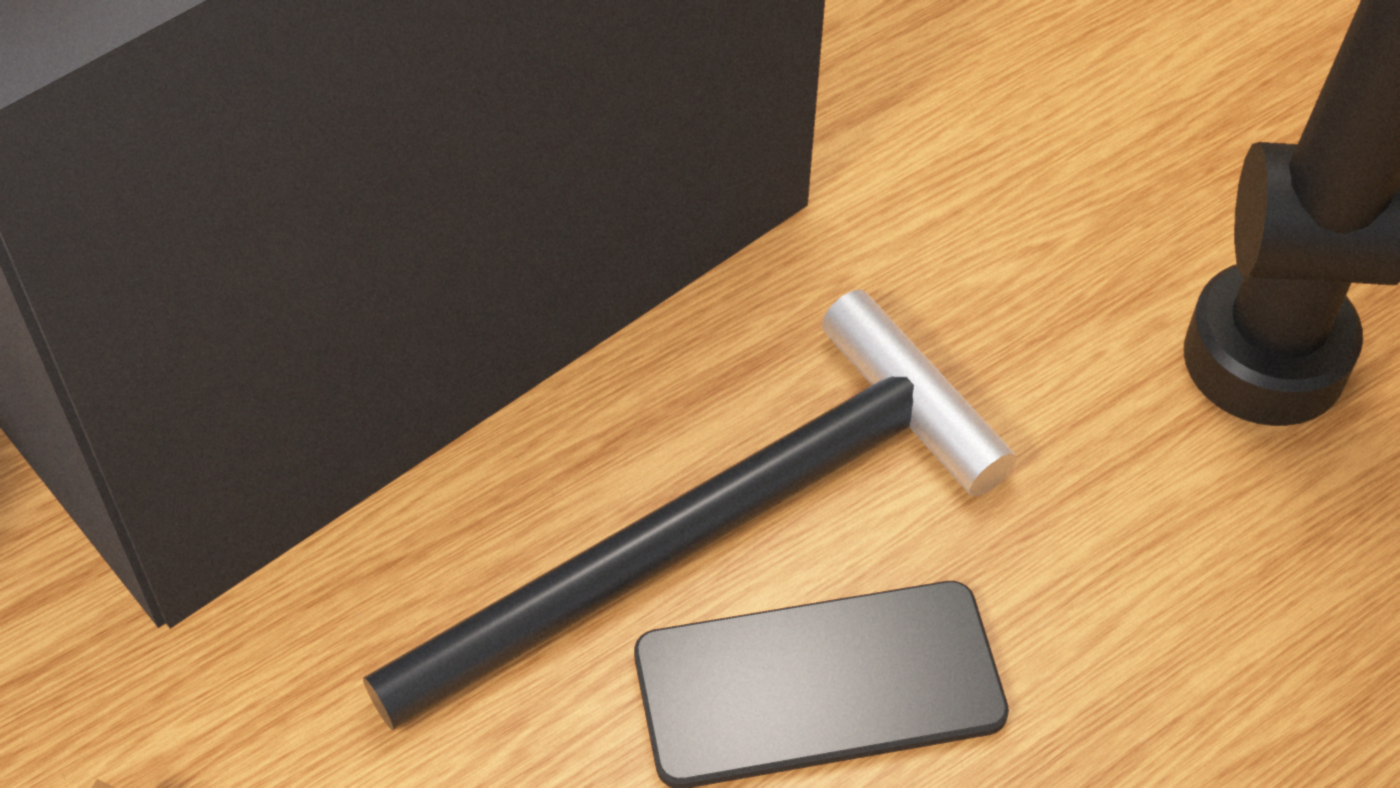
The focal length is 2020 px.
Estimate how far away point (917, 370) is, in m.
0.913
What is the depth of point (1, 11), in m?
0.636
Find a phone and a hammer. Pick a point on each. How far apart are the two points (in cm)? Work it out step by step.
Phone: pixel (818, 684), depth ≈ 84.3 cm
Hammer: pixel (713, 510), depth ≈ 87.2 cm
Offset in the image plane ≈ 8.3 cm
Depth offset = 87.2 - 84.3 = 2.9 cm
Total distance = sqrt(offset in the image plane^2 + depth offset^2) = sqrt(8.3^2 + 2.9^2) = 8.8 cm
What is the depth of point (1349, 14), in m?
1.083
